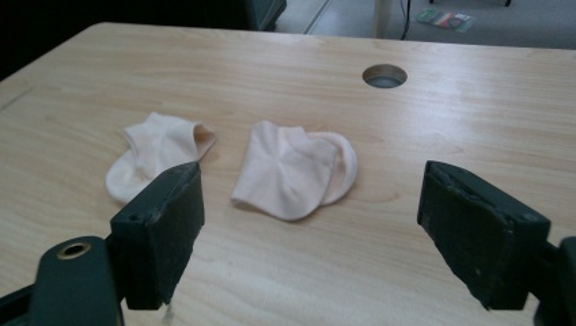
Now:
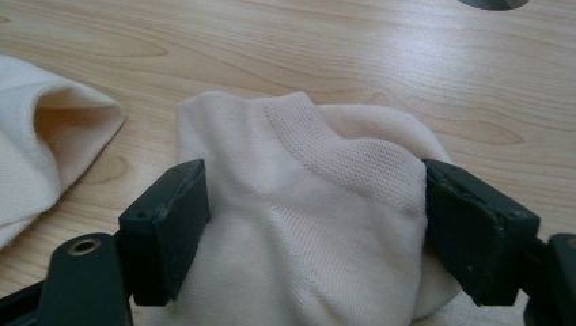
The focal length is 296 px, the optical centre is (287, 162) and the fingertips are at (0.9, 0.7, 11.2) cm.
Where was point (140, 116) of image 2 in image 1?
[222, 137]
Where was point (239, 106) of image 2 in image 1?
[275, 128]
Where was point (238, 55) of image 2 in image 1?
[264, 113]
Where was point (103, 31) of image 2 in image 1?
[204, 105]
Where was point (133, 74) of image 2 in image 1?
[218, 122]
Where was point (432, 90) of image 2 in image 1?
[348, 123]
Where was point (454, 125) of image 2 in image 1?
[355, 136]
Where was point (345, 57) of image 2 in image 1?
[312, 111]
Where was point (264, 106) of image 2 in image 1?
[284, 130]
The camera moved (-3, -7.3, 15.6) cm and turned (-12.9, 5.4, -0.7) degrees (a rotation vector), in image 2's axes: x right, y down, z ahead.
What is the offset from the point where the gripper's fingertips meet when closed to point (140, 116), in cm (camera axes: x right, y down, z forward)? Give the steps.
Same point in image 1: (222, 137)
Lens distortion: small
With the camera's turn undone = (222, 137) rotated by (12.9, -5.4, 0.7) degrees = (189, 65)
Shift in y = 65 − 116 = -51 px
Pixels from centre = 65 − 162 = -97 px
Depth = (focal length × move down − pixels from centre × move ahead) / shift = (296 × (-7.3) − (-97) × 15.6) / (-51) = (-2160.8 − (-1513.2)) / (-51) = -647.6 / (-51) = 12.7 cm
Right of the camera = (x − centre x) × depth / focal length = (140 − 287) × 12.7 / 296 = -6.3 cm
Down from the camera = (y − centre y) × depth / focal length = (116 − 162) × 12.7 / 296 = -2.0 cm
From the fingertips = (right, down, depth) − fingertips = (-6.3, -2.0, 12.7) − (0.9, 0.7, 11.2) = (-7.2, -2.7, 1.5) cm
Would the fingertips close on that exact spot? no
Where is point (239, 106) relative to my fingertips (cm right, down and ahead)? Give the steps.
Same point in image 1: (275, 128)
Lens distortion: small
With the camera's turn undone = (275, 128) rotated by (12.9, -5.4, 0.7) degrees = (246, 56)
Shift in y = 56 − 106 = -50 px
Pixels from centre = 56 − 162 = -106 px
Depth = (focal length × move down − pixels from centre × move ahead) / shift = (296 × (-7.3) − (-106) × 15.6) / (-50) = (-2160.8 − (-1653.6)) / (-50) = -507.2 / (-50) = 10.1 cm
Right of the camera = (x − centre x) × depth / focal length = (239 − 287) × 10.1 / 296 = -1.6 cm
Down from the camera = (y − centre y) × depth / focal length = (106 − 162) × 10.1 / 296 = -1.9 cm
From the fingertips = (right, down, depth) − fingertips = (-1.6, -1.9, 10.1) − (0.9, 0.7, 11.2) = (-2.5, -2.6, -1.1) cm
Would the fingertips close on that exact spot? no
